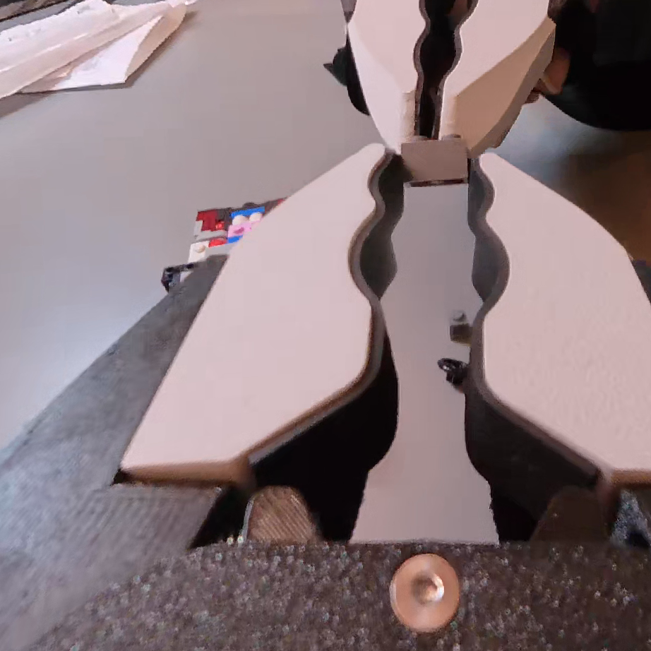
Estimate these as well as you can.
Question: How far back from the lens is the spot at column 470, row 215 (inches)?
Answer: 4.5in

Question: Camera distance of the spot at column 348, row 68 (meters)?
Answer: 0.359m

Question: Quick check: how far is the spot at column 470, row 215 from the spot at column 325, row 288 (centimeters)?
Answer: 4.2cm

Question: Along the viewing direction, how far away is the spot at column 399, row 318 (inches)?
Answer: 9.7in

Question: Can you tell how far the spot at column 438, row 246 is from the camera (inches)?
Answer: 10.5in

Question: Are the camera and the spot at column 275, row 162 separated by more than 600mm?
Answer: No

